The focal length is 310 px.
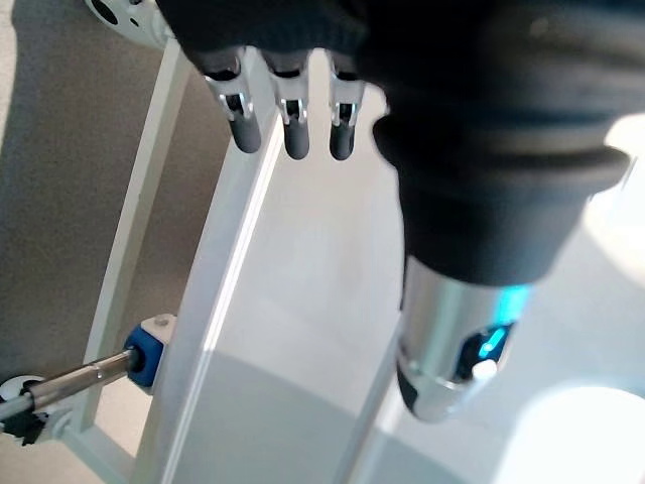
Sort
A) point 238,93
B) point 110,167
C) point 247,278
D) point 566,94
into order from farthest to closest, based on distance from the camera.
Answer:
point 110,167 > point 247,278 > point 238,93 > point 566,94

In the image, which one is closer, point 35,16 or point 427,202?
point 427,202

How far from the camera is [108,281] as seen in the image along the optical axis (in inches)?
17.94

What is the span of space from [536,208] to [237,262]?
18.0 centimetres

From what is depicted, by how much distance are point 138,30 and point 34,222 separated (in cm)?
30.6

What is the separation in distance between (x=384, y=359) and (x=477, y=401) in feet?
0.158

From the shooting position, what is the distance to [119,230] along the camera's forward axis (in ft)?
1.467

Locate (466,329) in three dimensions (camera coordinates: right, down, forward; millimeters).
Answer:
(31, 16, 70)

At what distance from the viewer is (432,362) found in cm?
7.8

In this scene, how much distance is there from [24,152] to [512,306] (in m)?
0.590

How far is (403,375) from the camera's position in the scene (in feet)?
0.290

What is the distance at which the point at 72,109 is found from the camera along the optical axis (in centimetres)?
44.0

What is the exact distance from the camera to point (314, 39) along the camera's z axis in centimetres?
6.3

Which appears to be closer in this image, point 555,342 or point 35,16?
point 555,342

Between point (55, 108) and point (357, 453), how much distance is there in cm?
56.0

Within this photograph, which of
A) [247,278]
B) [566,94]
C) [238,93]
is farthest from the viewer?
[247,278]

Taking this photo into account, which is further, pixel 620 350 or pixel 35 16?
pixel 35 16

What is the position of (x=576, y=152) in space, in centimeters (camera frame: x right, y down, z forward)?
(4.1, -1.8, 5.2)

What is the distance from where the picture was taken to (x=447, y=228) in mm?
60

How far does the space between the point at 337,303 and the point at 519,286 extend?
121mm

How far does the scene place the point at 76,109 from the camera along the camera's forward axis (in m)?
0.442

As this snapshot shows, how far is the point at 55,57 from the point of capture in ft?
1.339

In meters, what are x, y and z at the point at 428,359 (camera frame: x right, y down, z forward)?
(0.025, 0.025, 0.078)
